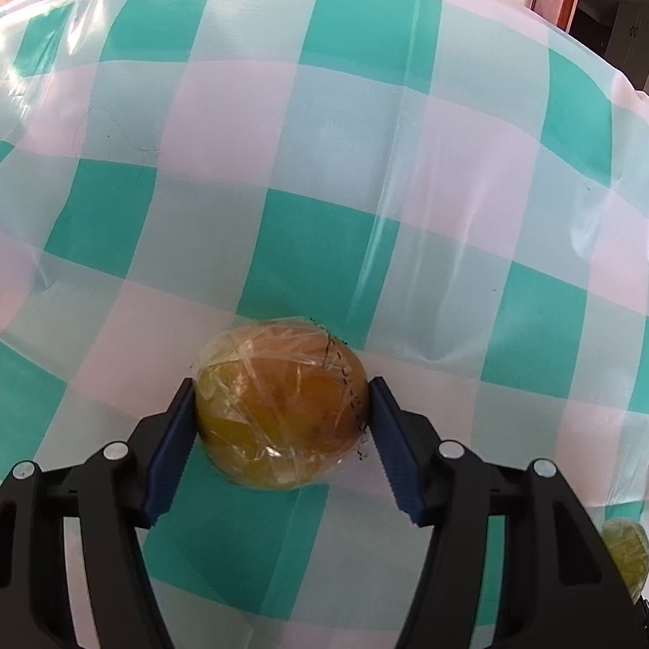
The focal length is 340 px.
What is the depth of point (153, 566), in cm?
8.4
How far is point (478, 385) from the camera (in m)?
0.13
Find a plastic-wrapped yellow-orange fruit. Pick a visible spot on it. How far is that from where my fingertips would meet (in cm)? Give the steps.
Where the fingertips would meet: at (285, 389), depth ≈ 13.1 cm
Plastic-wrapped yellow-orange fruit: at (282, 394), depth ≈ 9.4 cm
Ahead = object depth − fingertip depth = 9.4 − 13.1 = -3.7 cm
Right of the fingertips ≈ -0.1 cm
Down from the fingertips ≈ -0.8 cm
Distance = √(ahead² + right² + down²) = √((-3.7)² + (-0.1)² + (-0.8)²) = 3.8 cm
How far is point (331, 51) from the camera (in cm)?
11.4
